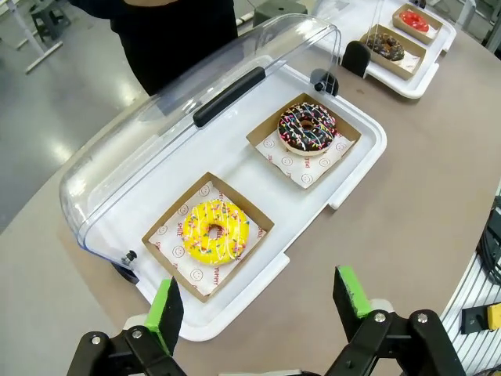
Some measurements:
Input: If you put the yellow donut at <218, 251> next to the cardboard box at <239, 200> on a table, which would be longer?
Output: the cardboard box
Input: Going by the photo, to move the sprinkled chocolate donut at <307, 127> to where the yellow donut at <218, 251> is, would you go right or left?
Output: left
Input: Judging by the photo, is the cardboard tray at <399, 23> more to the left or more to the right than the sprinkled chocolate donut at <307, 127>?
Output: right
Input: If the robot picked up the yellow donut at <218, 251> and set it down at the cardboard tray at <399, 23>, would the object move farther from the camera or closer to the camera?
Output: farther
